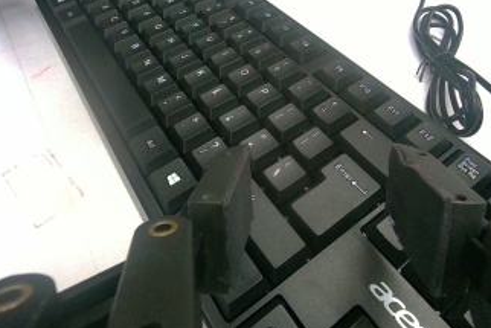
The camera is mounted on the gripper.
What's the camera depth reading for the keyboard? ~17.5 centimeters
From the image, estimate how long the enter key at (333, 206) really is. ~3.6 centimeters
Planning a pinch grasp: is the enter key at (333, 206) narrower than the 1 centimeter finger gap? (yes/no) no
